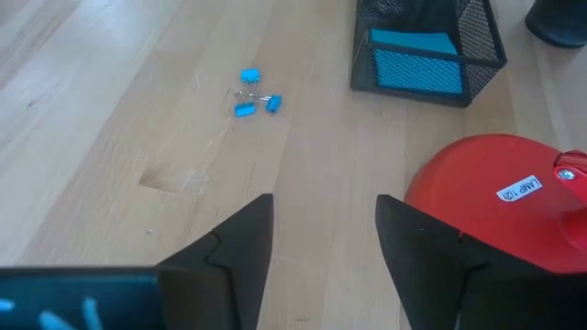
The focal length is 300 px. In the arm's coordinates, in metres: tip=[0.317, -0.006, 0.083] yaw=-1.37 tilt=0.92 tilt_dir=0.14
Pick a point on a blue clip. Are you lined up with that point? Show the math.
Blue clip: at (245, 109)
Spot straight below the gripper: (295, 273)
Gap right in the picture ≈ -0.041 m
Gap up in the picture ≈ 0.124 m
Picture right, in the arm's axes = (cos(yaw), sin(yaw)) = (cos(-1.37), sin(-1.37)) = (0.199, -0.980)
Picture up, in the arm's axes = (-sin(yaw), cos(yaw)) = (0.980, 0.199)
Move = gap right * picture right + gap up * picture up = -0.041 * (0.199, -0.980) + 0.124 * (0.980, 0.199) = (0.113, 0.065) m
Goal = tip + move = (0.317, -0.006) + (0.113, 0.065) = (0.430, 0.059) m
Length of the move = sqrt(0.113^2 + 0.065^2) = 0.130 m
Lined up (within 0.02 m)? 0.130 >= 0.02, so no
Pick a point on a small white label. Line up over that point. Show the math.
Small white label: at (528, 184)
Spot straight below the gripper: (295, 273)
Gap right in the picture ≈ 0.155 m
Gap up in the picture ≈ 0.052 m
Picture right, in the arm's axes = (cos(yaw), sin(yaw)) = (cos(-1.37), sin(-1.37)) = (0.199, -0.980)
Picture up, in the arm's axes = (-sin(yaw), cos(yaw)) = (0.980, 0.199)
Move = gap right * picture right + gap up * picture up = 0.155 * (0.199, -0.980) + 0.052 * (0.980, 0.199) = (0.082, -0.142) m
Goal = tip + move = (0.317, -0.006) + (0.082, -0.142) = (0.399, -0.148) m
Length of the move = sqrt(0.082^2 + (-0.142)^2) = 0.164 m
Already lined up (within 0.02 m)? 0.164 >= 0.02, so no
